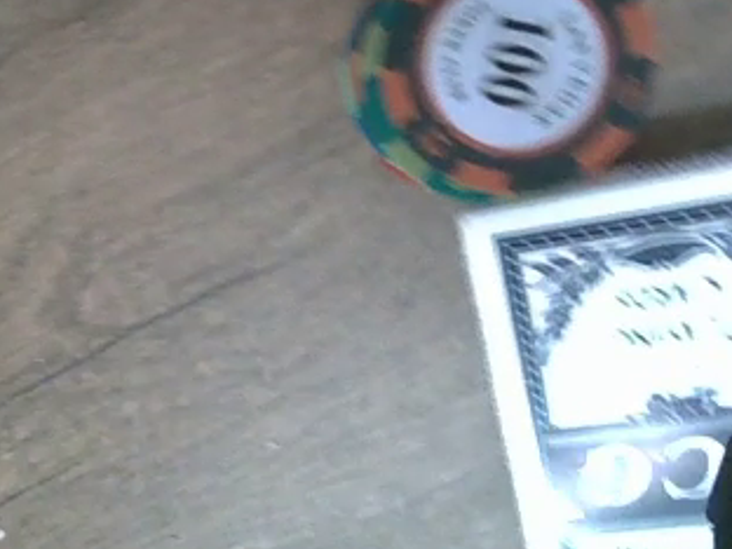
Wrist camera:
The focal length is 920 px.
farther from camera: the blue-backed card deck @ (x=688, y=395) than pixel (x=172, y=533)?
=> No
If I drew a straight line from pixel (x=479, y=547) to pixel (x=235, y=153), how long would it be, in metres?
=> Pixel (x=235, y=153) lies at a distance from pixel (x=479, y=547) of about 0.096 metres.
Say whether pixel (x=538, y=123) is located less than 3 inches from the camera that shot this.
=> No
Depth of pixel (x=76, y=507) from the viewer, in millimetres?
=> Looking through the camera, pixel (x=76, y=507) is about 212 millimetres away.
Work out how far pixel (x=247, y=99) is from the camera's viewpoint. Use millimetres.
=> The distance from the camera to pixel (x=247, y=99) is 182 millimetres.
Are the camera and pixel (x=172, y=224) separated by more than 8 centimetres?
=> Yes
